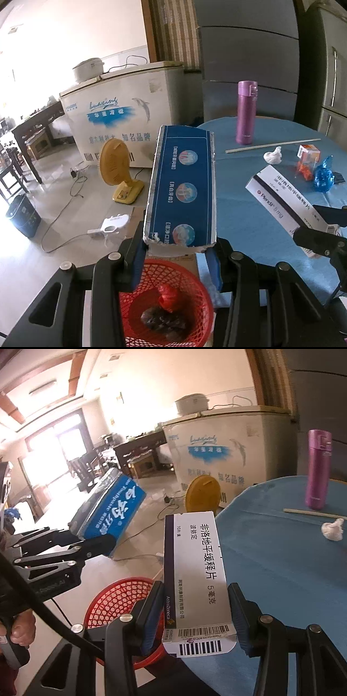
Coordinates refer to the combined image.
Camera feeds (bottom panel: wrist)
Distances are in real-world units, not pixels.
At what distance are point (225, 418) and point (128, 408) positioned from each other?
3204 mm

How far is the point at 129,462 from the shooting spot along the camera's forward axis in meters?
3.176

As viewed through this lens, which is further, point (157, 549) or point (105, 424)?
point (105, 424)

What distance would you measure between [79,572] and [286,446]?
1432mm

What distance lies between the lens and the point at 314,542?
0.904 feet

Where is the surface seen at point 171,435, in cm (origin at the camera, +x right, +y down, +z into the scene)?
(-3.4, -84.7, 151.3)

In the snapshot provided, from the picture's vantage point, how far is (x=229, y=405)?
4.368ft

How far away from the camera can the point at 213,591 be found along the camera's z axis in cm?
10.5

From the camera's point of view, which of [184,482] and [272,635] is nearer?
[272,635]

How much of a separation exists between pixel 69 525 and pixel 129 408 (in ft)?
13.138

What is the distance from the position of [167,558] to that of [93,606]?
0.361m

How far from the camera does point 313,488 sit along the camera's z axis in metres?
0.340

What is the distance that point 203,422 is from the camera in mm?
1140

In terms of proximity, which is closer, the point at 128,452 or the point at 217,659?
the point at 217,659

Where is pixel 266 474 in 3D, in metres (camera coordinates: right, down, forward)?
(0.582, -0.328, 0.957)

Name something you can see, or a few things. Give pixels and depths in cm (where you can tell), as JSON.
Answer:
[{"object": "crumpled white tissue", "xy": [332, 529], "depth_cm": 24.6}, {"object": "blue table", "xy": [289, 572], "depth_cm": 24.5}, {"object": "purple flask", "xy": [317, 469], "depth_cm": 30.7}, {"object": "white medicine box", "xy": [194, 567], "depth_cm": 12.2}, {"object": "red basket", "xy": [113, 600], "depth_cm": 41.3}, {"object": "thin stick", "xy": [344, 518]}]

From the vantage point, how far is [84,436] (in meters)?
4.266

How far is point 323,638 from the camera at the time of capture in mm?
42
